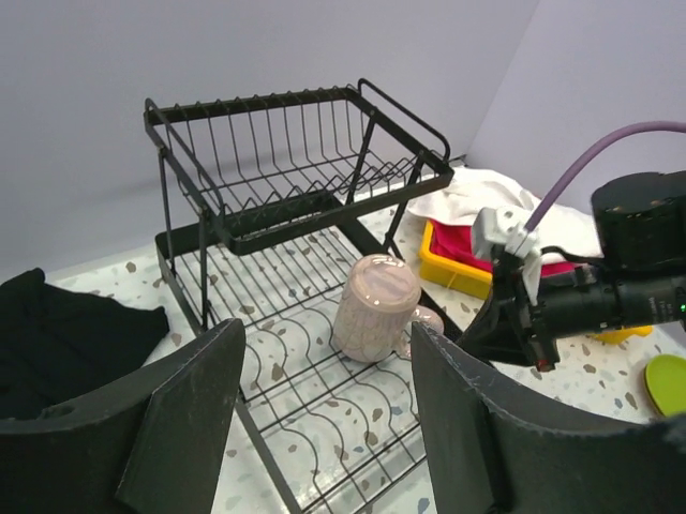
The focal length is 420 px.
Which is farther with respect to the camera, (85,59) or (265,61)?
(265,61)

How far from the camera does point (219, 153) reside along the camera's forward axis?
588mm

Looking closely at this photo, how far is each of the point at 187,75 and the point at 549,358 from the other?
1.614 feet

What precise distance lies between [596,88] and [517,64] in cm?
17.2

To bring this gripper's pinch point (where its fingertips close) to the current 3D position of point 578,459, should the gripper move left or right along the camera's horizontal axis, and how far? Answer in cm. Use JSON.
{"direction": "right", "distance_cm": 3.4}

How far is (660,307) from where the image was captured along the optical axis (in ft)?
1.064

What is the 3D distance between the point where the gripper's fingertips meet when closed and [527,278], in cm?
25.0

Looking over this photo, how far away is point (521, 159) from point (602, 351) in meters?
0.446

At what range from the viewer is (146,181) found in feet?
1.794

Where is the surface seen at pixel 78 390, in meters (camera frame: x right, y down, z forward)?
(-0.289, 0.139, 0.441)

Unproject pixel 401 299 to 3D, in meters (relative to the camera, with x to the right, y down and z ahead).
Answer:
(0.056, 0.042, 0.456)

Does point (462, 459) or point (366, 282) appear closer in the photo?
point (462, 459)

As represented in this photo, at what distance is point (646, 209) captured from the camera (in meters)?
0.298

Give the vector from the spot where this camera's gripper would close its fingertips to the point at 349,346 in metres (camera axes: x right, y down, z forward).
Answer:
(0.008, 0.084, 0.379)

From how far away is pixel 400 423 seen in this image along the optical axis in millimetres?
512

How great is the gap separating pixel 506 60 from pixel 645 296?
686mm

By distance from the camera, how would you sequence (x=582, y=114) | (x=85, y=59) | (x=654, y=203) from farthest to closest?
1. (x=582, y=114)
2. (x=85, y=59)
3. (x=654, y=203)

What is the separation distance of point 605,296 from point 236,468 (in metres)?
0.394

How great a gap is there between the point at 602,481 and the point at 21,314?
0.595 m

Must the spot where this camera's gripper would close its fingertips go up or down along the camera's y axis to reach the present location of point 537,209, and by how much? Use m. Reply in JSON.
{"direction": "up", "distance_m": 0.064}

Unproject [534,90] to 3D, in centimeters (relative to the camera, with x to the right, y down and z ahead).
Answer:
(37.4, -34.5, 84.1)

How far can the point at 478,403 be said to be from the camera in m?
0.079

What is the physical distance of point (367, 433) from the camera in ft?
1.623

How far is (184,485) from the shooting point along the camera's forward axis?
0.307 feet

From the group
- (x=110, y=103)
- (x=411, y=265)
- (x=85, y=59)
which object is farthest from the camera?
(x=411, y=265)

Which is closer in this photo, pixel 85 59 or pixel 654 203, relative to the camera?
pixel 654 203

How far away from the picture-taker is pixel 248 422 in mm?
439
